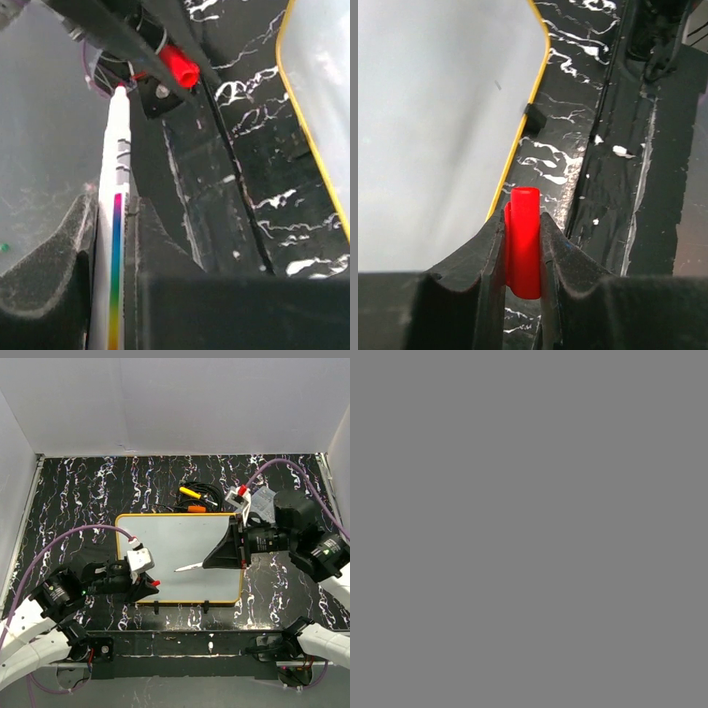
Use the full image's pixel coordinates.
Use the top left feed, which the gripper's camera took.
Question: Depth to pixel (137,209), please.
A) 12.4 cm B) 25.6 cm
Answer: A) 12.4 cm

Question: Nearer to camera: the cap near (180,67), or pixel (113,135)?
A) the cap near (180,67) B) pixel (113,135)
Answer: B) pixel (113,135)

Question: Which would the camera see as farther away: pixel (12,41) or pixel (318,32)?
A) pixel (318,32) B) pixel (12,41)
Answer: B) pixel (12,41)

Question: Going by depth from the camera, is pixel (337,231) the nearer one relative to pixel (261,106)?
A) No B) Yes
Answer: B) Yes

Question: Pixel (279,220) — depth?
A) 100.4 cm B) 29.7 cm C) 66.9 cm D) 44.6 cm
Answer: D) 44.6 cm

